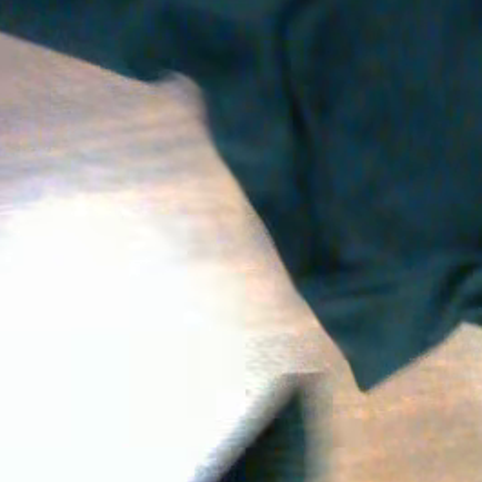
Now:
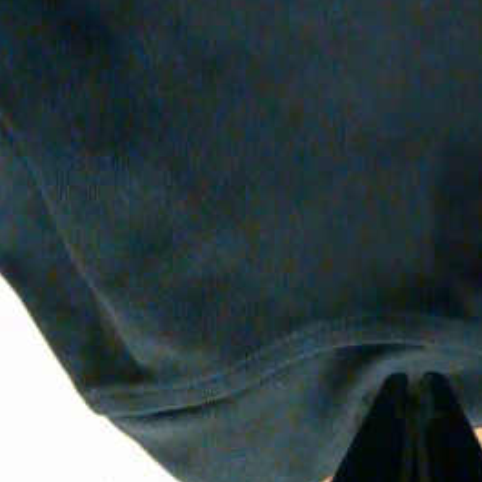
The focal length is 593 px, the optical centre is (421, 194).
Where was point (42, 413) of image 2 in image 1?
[227, 319]
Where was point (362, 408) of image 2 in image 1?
[464, 303]
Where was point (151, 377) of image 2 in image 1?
[349, 269]
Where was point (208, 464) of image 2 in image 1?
[364, 333]
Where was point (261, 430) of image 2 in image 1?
[400, 312]
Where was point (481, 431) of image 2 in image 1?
out of view
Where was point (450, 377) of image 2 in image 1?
out of view
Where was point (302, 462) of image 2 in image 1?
[419, 338]
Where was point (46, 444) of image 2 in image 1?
[219, 345]
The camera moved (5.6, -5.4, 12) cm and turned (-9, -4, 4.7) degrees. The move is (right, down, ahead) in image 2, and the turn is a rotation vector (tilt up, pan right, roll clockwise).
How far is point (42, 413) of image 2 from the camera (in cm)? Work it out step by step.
Match in image 1: (227, 319)
Lens distortion: too large to triangulate
Estimated depth ≈ 20.6 cm
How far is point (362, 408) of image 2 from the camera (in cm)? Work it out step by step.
Match in image 1: (464, 303)
Lens distortion: small
With the camera's turn undone = (464, 303) rotated by (9, 4, -4.7) degrees = (510, 204)
Parallax in y = 204 - 408 = -204 px
Pixels from centre = 204 - 194 = 10 px
Depth = (focal length × move down - pixels from centre × move ahead) / parallax = (593 × (-5.4) - 10 × 12) / (-204) = (-3202.2 - 120) / (-204) = -3322.2 / (-204) = 16.3 cm
